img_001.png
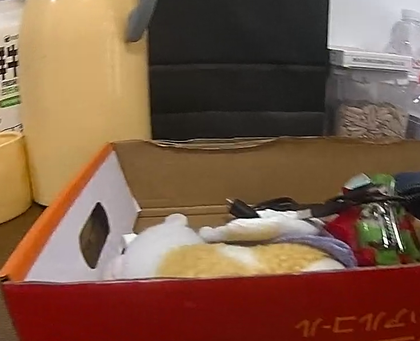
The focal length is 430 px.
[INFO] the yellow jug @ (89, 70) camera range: 391 mm
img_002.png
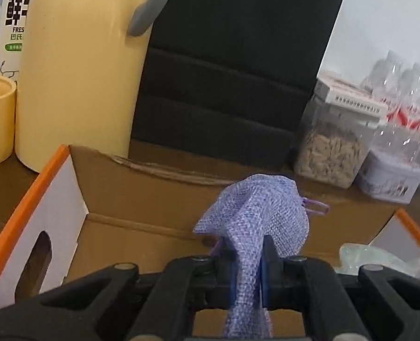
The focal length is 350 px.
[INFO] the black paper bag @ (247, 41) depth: 435 mm
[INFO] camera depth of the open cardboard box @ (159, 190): 297 mm
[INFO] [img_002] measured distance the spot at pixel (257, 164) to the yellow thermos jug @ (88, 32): 306 mm
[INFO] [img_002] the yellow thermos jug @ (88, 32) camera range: 288 mm
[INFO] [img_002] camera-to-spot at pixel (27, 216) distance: 191 mm
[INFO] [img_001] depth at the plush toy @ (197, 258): 187 mm
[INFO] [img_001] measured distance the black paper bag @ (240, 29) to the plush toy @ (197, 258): 407 mm
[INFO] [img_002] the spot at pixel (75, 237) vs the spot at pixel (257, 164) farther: the spot at pixel (257, 164)
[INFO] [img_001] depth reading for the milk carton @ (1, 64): 456 mm
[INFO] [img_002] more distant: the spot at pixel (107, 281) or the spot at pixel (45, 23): the spot at pixel (45, 23)
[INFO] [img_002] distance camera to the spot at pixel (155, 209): 305 mm
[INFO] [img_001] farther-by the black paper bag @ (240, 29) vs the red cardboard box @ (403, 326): 368 mm
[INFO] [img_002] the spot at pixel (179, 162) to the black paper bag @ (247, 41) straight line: 184 mm
